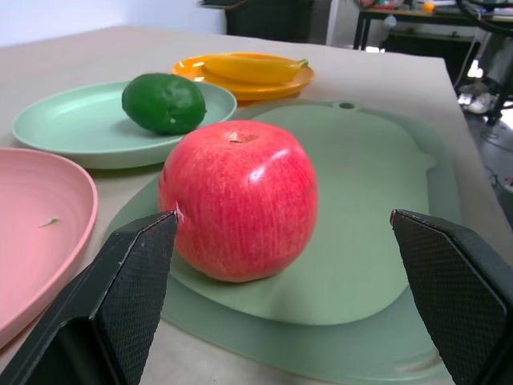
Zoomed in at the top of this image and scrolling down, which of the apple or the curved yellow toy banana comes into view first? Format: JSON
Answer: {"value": "the curved yellow toy banana"}
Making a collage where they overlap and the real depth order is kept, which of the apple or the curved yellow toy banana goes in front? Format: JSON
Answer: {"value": "the apple"}
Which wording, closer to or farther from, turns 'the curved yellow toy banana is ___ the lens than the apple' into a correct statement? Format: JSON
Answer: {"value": "farther from"}
